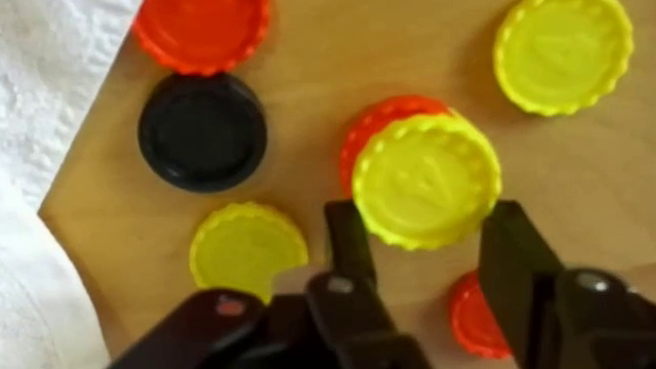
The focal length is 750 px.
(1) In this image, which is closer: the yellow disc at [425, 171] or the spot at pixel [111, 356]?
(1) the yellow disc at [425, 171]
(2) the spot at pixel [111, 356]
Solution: (1) the yellow disc at [425, 171]
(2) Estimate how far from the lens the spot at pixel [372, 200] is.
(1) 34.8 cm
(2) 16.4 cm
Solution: (2) 16.4 cm
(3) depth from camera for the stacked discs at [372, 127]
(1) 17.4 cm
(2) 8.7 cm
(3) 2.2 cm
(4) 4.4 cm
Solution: (1) 17.4 cm
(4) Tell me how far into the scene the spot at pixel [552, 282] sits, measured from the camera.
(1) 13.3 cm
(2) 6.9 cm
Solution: (1) 13.3 cm
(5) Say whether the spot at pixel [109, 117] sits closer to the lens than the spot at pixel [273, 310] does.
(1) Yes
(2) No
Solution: (2) No
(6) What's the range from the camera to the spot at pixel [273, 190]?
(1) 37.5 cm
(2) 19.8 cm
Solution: (2) 19.8 cm
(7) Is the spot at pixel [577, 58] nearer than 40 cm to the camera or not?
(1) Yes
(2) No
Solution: (1) Yes
